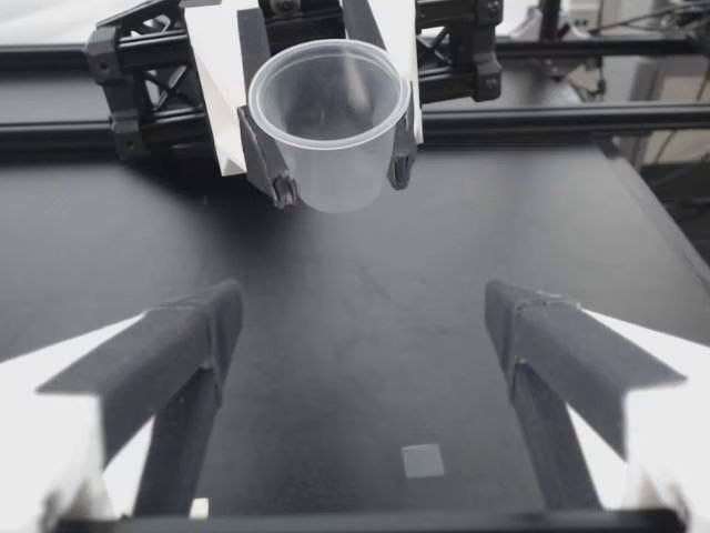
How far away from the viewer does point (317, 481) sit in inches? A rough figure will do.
about 13 inches
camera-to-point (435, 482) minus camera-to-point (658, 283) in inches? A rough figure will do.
about -4 inches
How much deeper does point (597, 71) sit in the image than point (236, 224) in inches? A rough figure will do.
about 12 inches
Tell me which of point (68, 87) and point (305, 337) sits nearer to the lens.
point (305, 337)
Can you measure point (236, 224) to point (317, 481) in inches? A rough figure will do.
about 9 inches
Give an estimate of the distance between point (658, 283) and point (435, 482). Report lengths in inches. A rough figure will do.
about 8 inches
